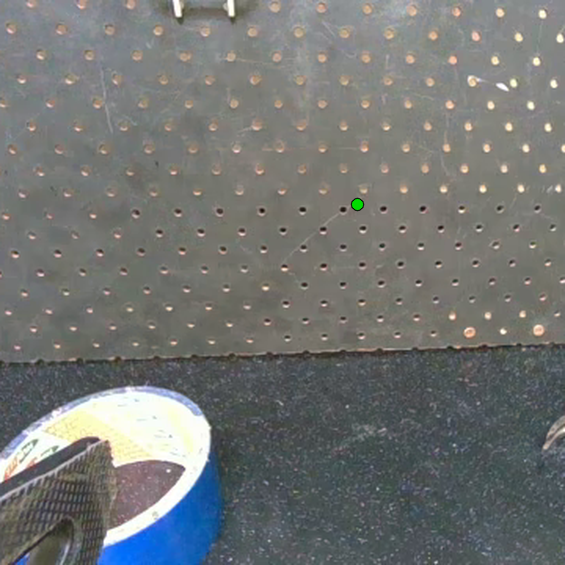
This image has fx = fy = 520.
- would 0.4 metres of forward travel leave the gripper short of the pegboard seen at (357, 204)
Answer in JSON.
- {"estimate": false}
